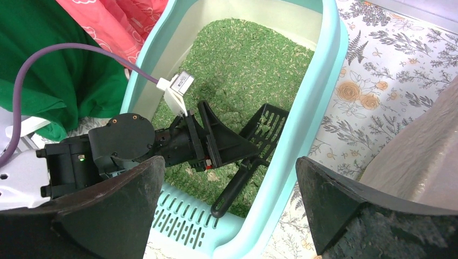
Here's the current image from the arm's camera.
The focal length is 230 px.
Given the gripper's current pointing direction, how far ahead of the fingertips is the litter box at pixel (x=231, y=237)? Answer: 1.4 centimetres ahead.
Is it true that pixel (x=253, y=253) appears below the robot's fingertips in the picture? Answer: Yes.
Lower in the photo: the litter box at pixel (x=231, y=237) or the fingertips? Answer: The litter box at pixel (x=231, y=237) is lower in the photo.
